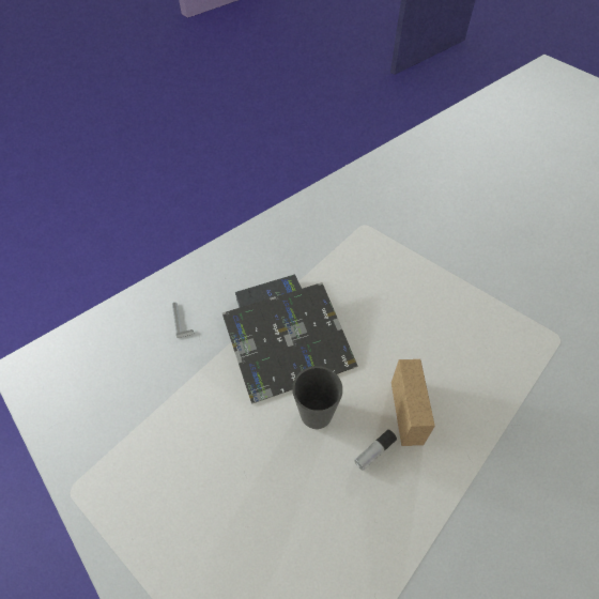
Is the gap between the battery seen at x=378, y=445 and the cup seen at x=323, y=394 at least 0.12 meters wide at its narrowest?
Nope.
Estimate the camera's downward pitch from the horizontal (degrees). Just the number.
54
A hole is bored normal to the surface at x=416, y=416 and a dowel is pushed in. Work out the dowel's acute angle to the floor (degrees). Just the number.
90
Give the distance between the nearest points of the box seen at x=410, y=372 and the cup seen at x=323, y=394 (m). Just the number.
0.08
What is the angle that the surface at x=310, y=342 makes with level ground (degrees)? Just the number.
13
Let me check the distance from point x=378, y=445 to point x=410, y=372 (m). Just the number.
0.11
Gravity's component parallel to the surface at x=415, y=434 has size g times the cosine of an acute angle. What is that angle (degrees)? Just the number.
0
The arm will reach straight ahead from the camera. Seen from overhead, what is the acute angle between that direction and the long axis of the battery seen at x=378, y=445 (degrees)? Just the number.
51
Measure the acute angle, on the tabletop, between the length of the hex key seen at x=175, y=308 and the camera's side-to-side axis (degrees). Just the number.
74
